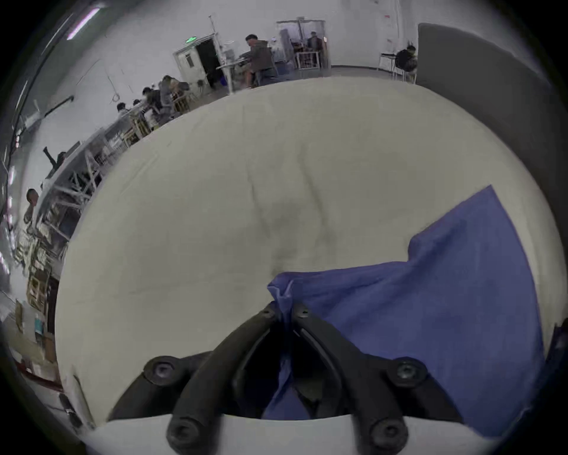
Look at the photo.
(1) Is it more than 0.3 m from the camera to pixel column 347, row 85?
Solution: yes
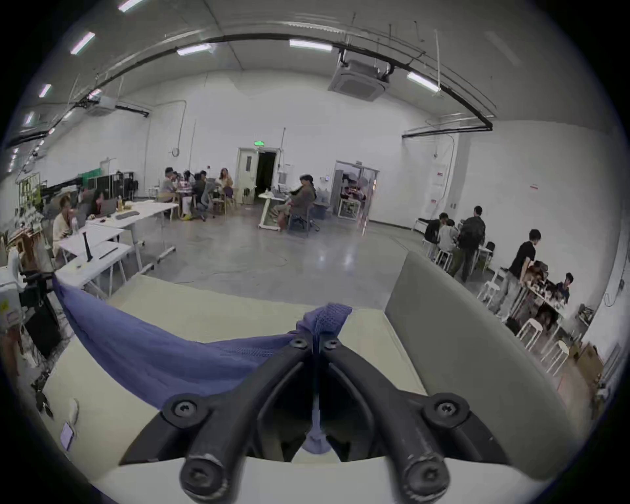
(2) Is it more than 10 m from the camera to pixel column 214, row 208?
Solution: no
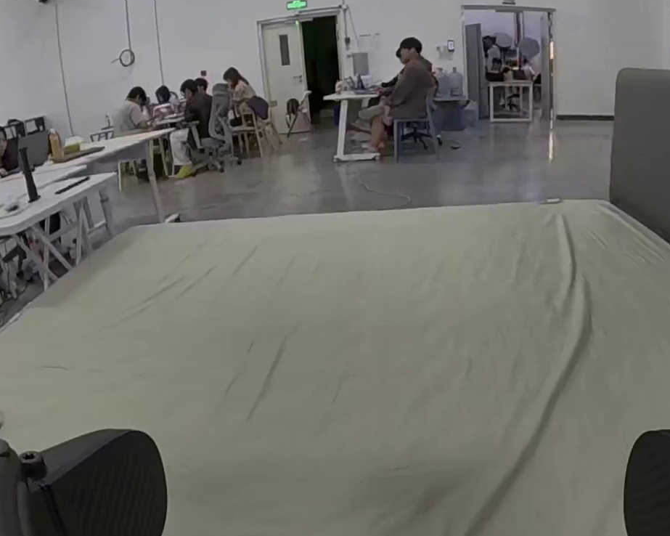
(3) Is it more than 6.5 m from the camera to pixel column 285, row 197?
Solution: no
